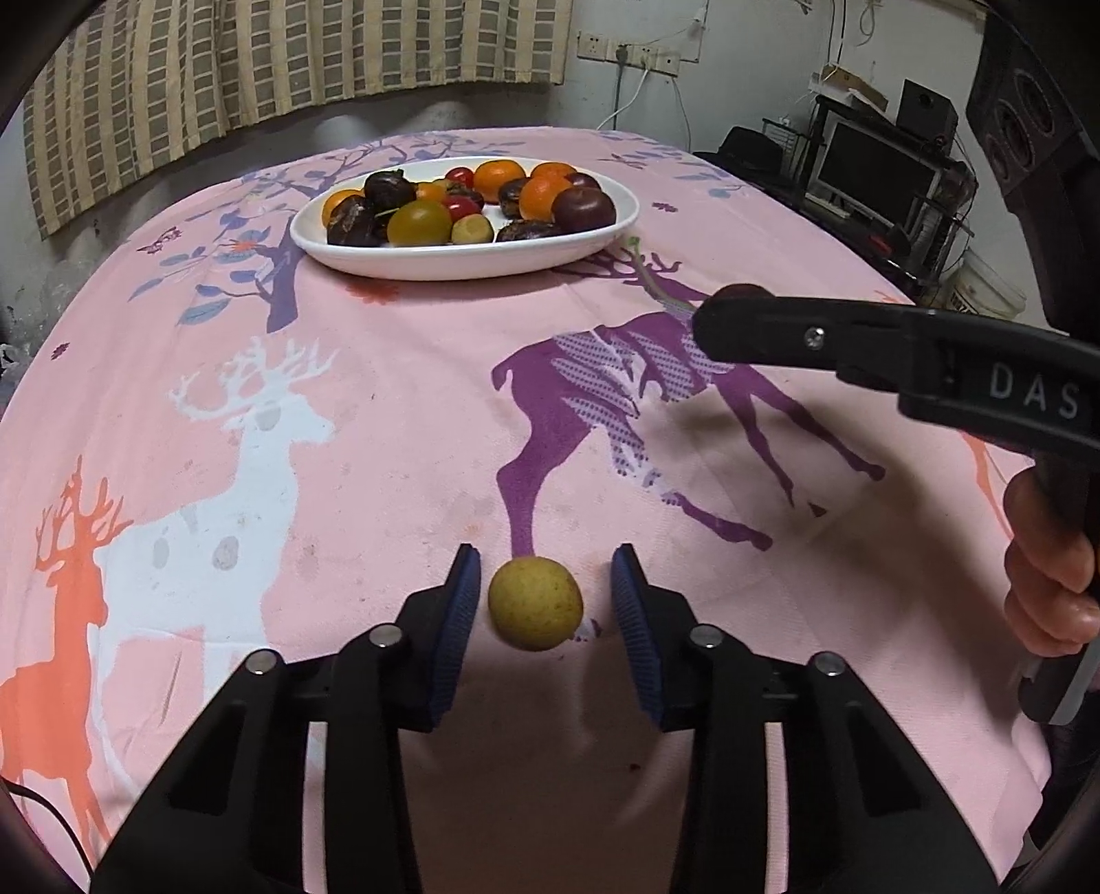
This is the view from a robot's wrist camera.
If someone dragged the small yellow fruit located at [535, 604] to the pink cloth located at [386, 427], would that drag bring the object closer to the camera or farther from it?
farther
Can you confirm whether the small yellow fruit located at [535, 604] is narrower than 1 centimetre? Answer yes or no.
no
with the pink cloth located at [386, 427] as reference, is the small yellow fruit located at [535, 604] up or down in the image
down
